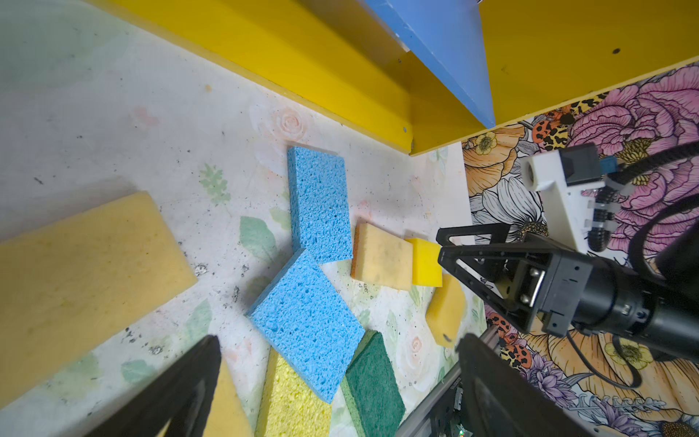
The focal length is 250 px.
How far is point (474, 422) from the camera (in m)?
0.427
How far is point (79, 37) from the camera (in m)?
0.167
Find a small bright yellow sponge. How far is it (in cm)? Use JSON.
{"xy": [426, 251], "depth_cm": 41.0}
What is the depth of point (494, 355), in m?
0.081
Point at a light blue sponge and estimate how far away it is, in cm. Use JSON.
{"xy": [304, 319], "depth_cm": 23.0}
